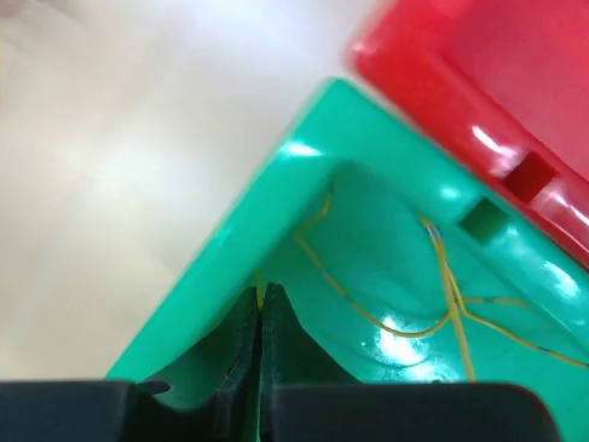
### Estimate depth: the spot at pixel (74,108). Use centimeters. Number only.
17.3

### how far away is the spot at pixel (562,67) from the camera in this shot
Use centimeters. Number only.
14.1

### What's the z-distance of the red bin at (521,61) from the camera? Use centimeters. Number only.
14.3

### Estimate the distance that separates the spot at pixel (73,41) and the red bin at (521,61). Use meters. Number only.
0.148

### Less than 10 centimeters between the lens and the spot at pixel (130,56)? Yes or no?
no

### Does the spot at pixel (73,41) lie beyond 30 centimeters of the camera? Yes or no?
no

